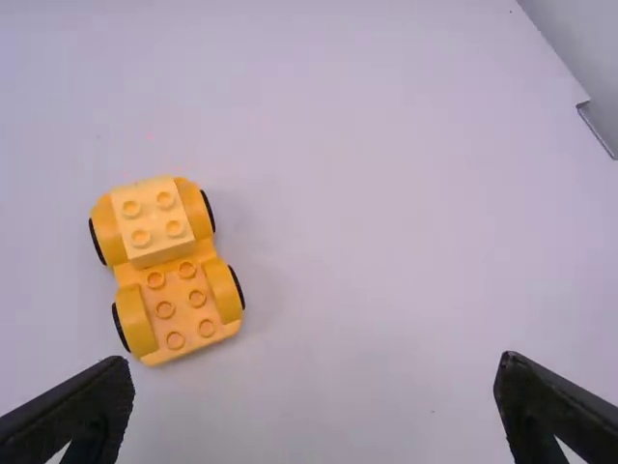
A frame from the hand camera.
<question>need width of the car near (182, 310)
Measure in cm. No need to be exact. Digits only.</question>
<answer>5</answer>
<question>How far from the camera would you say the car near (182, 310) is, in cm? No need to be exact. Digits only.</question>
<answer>19</answer>
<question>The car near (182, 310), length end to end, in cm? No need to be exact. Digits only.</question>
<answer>9</answer>
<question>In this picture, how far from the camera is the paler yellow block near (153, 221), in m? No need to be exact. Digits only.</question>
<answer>0.18</answer>
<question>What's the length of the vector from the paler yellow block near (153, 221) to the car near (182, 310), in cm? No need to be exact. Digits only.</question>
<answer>5</answer>
